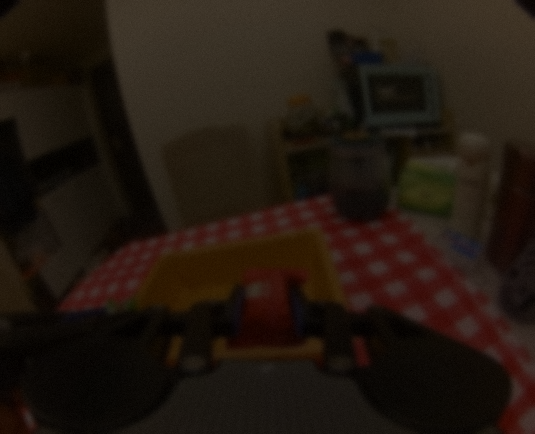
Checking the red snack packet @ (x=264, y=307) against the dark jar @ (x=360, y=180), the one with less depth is the red snack packet.
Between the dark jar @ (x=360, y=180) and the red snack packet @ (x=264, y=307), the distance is 37.5 centimetres.
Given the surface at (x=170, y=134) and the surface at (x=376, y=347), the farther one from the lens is the surface at (x=170, y=134).
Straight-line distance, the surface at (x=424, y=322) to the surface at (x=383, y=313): 23.9 centimetres.
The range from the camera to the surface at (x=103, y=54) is 189.4 centimetres.
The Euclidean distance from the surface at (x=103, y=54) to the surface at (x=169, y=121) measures 214.9 centimetres.
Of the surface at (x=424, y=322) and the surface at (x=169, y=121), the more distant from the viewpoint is the surface at (x=169, y=121).
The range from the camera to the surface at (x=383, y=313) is 8.2 centimetres.
